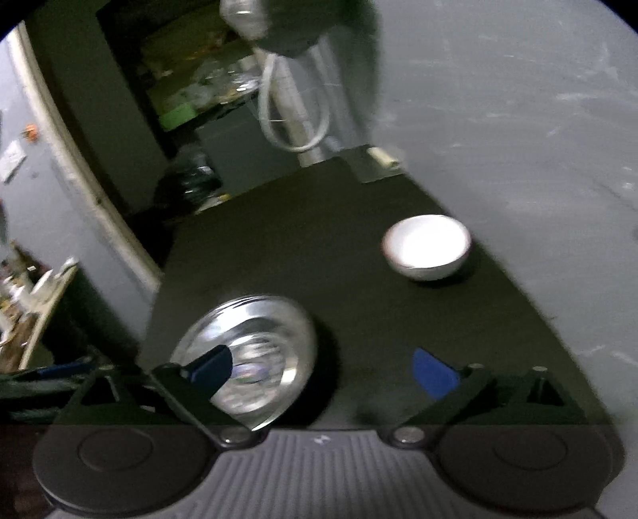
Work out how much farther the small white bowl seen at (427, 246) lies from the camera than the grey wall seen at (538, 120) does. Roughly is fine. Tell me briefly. Estimated 0.16 m.
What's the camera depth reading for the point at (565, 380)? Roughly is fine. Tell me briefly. I'd estimate 0.17 m.
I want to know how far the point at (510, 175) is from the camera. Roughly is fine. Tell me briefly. 0.22 m from the camera.
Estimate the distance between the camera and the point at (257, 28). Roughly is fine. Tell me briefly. It's 0.34 m away.
